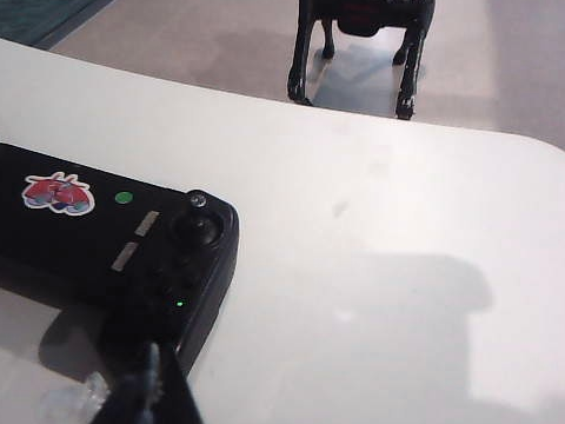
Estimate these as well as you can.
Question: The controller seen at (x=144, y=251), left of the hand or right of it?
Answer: left

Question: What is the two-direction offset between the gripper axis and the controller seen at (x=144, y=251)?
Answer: left by 2.6 centimeters, then down by 10.7 centimeters

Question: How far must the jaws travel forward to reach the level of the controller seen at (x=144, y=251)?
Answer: about 14.0 centimeters

